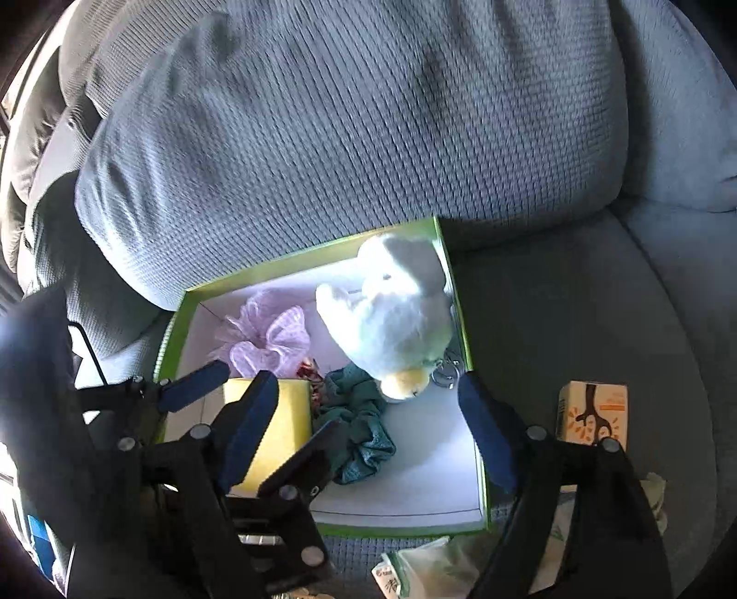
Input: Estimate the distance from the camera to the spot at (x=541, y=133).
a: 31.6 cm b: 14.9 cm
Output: b
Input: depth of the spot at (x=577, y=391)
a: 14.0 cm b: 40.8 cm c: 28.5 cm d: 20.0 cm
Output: a
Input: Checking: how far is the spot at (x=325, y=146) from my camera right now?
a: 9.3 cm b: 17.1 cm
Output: b
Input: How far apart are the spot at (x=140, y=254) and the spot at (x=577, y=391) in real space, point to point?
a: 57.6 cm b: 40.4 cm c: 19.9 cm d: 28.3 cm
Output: b
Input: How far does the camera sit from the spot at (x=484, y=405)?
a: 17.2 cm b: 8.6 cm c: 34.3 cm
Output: b
